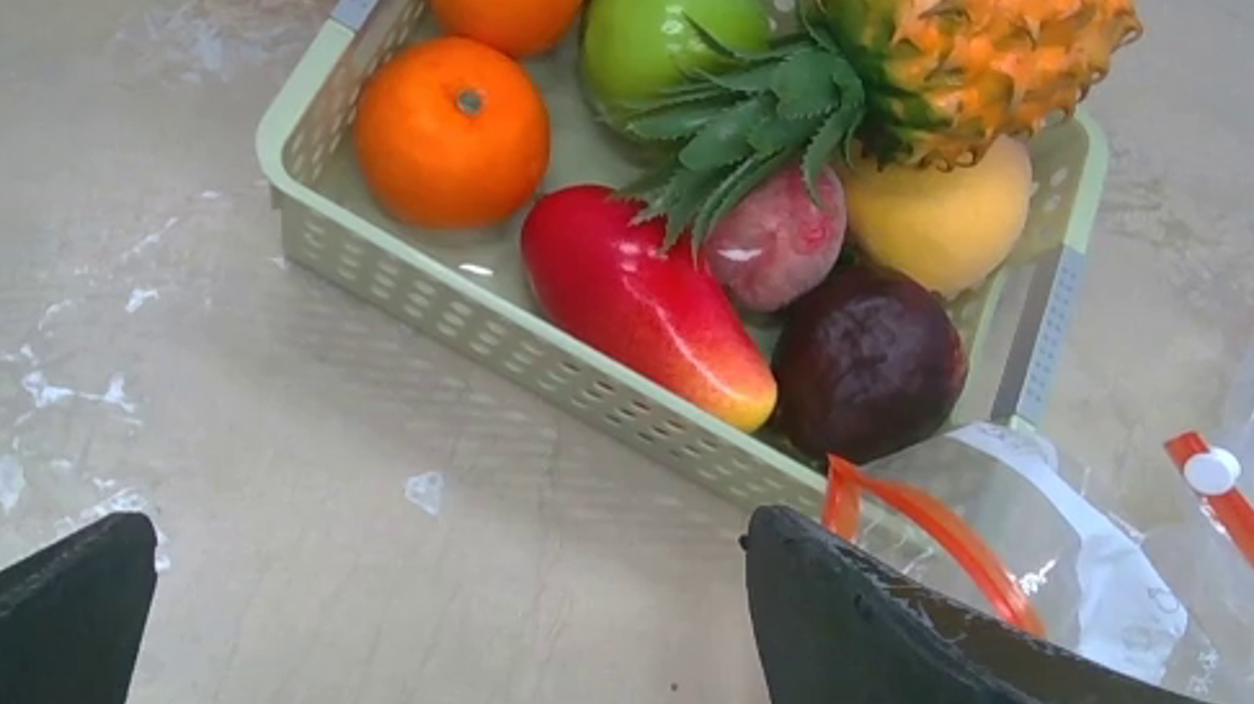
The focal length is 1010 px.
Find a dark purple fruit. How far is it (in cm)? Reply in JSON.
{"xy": [870, 357], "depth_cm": 38.1}
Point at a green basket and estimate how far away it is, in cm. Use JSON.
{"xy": [452, 287], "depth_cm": 33.7}
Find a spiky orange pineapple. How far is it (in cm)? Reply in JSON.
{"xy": [968, 14], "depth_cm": 32.2}
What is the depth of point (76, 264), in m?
0.386
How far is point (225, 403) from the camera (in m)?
0.385
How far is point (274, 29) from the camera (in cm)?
43.1
